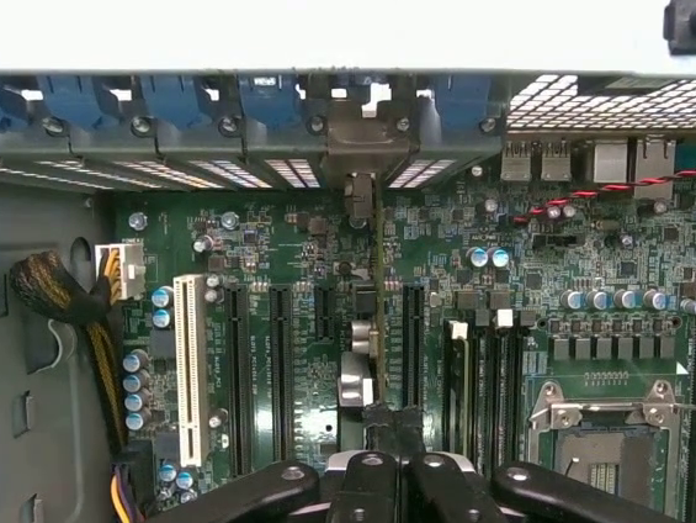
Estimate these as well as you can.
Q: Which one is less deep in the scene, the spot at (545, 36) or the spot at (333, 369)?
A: the spot at (545, 36)
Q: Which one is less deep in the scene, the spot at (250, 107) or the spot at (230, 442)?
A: the spot at (250, 107)
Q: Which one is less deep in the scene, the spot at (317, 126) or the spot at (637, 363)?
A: the spot at (317, 126)
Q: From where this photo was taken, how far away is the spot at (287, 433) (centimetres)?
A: 22.9 centimetres
